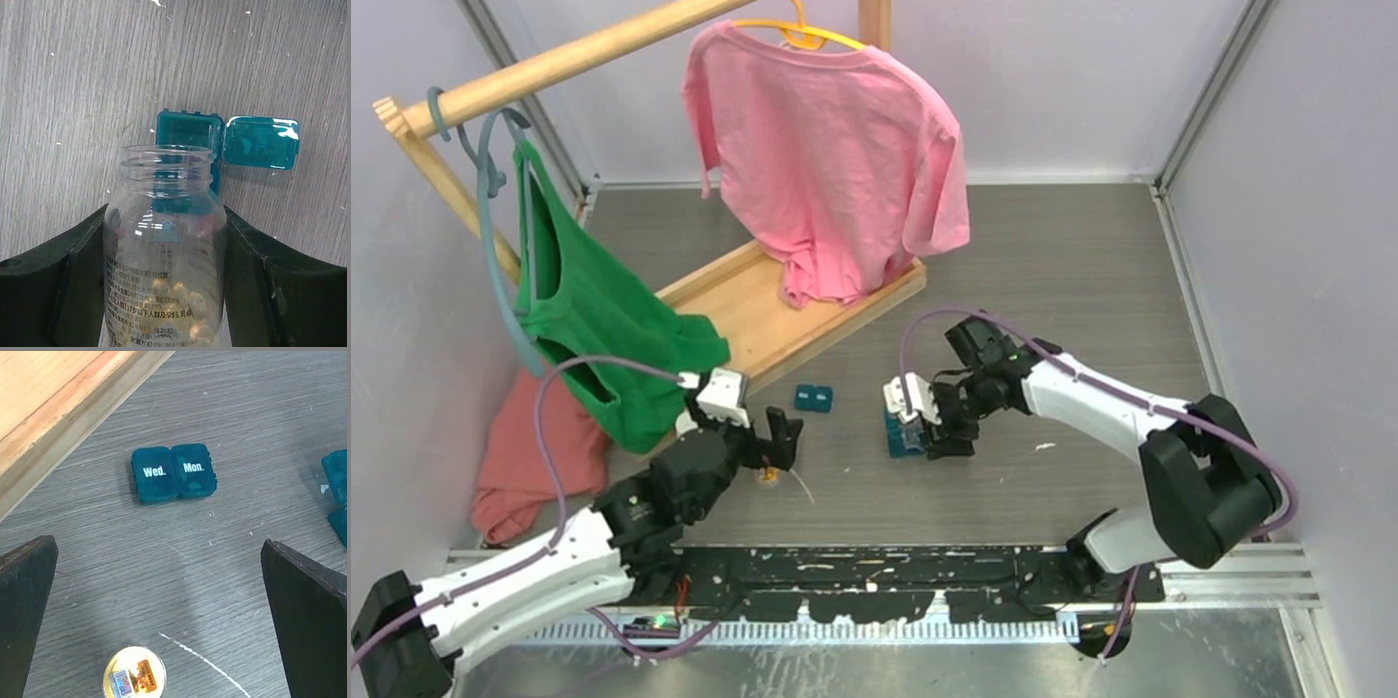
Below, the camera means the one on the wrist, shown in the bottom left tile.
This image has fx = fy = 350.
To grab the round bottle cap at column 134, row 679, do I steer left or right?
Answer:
Left!
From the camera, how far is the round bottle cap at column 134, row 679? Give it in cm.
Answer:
That's 20.6 centimetres.
